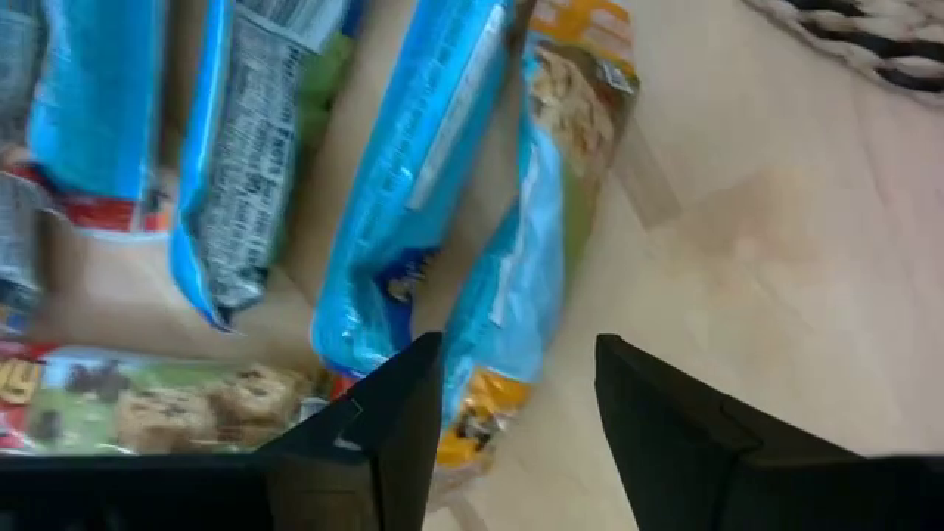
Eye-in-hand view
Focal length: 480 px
how far r the fingers from the bar at pixel x=509, y=316
Round it. Tell me briefly. Distance is 1 centimetre.
